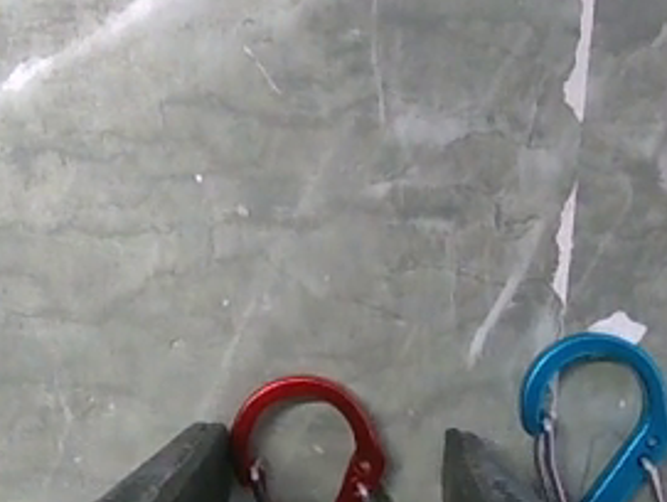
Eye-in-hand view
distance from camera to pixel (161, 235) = 15.2cm.
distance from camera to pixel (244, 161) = 15.1cm.
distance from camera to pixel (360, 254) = 15.0cm.
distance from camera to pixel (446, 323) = 15.0cm.
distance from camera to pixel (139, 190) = 15.2cm.
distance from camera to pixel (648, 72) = 14.7cm.
